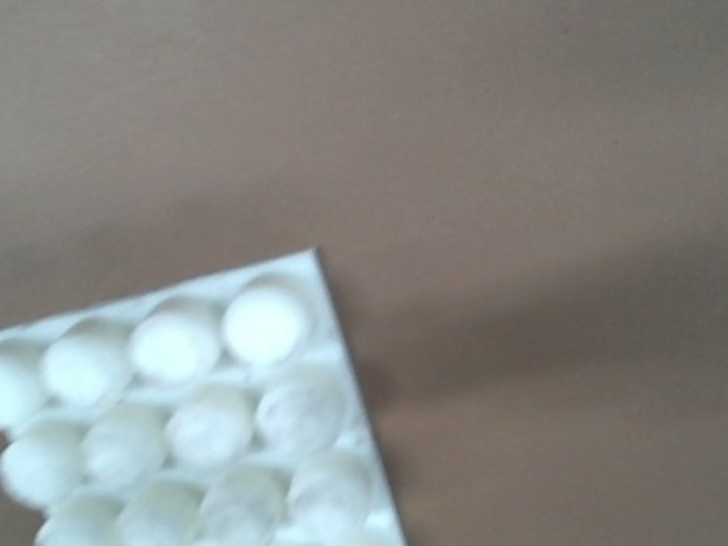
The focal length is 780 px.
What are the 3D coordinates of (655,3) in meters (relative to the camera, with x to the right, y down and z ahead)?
(0.078, -0.072, 0.216)

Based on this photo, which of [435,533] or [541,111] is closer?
[541,111]

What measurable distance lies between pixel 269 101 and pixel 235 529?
0.457 feet

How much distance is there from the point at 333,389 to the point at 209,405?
0.04 metres

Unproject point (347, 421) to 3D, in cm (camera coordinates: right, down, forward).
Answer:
(-0.6, 4.9, 25.7)

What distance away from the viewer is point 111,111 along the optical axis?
23.6 cm

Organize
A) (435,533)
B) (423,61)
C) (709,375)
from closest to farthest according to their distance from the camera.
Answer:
1. (423,61)
2. (709,375)
3. (435,533)

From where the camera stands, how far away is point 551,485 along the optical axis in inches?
10.35

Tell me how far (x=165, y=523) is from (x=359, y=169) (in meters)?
0.14

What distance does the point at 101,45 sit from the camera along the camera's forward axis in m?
0.23

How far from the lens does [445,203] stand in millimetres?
237

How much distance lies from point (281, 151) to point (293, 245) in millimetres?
30

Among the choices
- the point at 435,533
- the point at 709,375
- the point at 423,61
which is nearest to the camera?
the point at 423,61

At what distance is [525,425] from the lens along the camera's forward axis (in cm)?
25.7

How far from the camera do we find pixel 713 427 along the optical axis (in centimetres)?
25.2

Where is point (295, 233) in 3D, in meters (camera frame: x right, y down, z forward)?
(-0.022, -0.012, 0.244)

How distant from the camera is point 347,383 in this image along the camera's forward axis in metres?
0.25

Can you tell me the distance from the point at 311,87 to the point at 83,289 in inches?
4.04

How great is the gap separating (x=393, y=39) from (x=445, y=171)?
41mm

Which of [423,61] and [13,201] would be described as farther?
[13,201]

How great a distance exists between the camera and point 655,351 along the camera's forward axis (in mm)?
245

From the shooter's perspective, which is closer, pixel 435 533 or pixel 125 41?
pixel 125 41

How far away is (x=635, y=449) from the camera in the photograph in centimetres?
25.6
